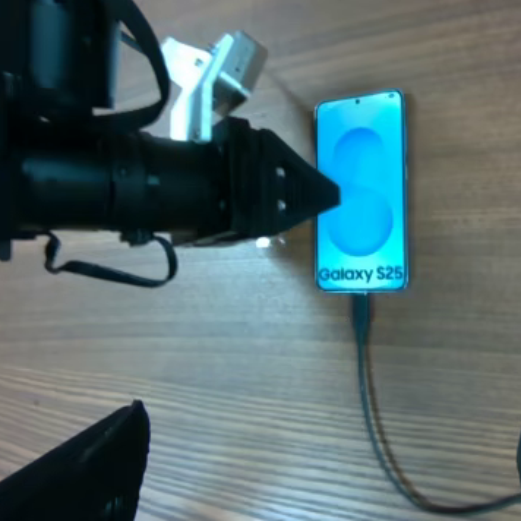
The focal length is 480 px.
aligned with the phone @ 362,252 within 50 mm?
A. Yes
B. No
B. No
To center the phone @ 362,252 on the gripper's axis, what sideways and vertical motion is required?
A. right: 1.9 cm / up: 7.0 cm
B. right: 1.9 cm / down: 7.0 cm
B. right: 1.9 cm / down: 7.0 cm
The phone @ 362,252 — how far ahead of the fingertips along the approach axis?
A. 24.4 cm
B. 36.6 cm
A. 24.4 cm
